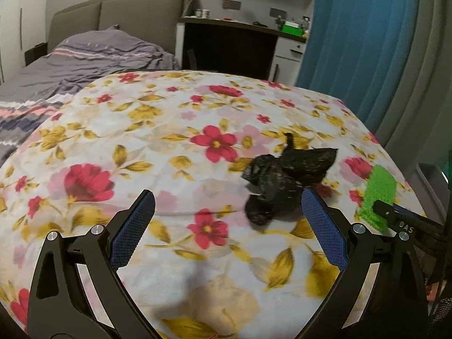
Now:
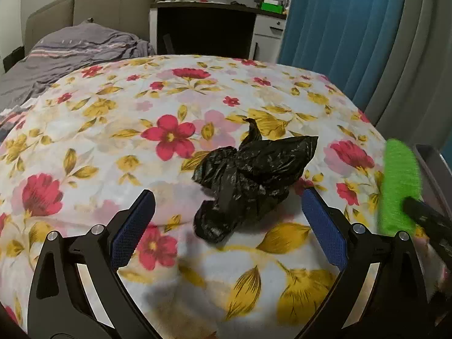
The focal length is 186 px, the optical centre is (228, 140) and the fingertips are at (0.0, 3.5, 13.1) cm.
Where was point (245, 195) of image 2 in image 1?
[287, 187]
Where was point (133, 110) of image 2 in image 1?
[178, 118]
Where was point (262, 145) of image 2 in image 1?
[298, 152]
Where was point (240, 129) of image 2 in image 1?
[273, 143]
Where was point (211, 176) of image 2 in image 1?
[258, 174]
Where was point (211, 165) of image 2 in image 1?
[258, 166]
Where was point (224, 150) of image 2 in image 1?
[266, 156]
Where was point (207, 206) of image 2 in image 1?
[252, 198]
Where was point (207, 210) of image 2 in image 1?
[253, 201]
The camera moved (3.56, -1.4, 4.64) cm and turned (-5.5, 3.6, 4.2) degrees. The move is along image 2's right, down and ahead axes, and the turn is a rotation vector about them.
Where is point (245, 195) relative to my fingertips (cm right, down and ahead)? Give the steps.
Same point in image 1: (287, 187)
Lens distortion: too large to triangulate
Depth: about 12.5 cm
Right of the camera = (x - centre x) * depth / focal length = (245 - 228) * 12.5 / 186 = 1.1 cm
Down from the camera = (y - centre y) * depth / focal length = (195 - 140) * 12.5 / 186 = 3.7 cm
Offset = (right, down, depth) - fingertips = (1.1, 3.7, 12.5) - (0.0, 3.5, 13.1) = (1.1, 0.2, -0.6) cm
Between the fingers? yes
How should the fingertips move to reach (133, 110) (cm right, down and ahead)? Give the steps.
Same point in image 1: (178, 118)
Lens distortion: too large to triangulate
Depth: about 25.1 cm
Right of the camera: about -14.4 cm
Down from the camera: about -4.5 cm
Offset = (right, down, depth) - fingertips = (-14.4, -4.5, 25.1) - (0.0, 3.5, 13.1) = (-14.4, -8.0, 12.0) cm
Between the fingers? no
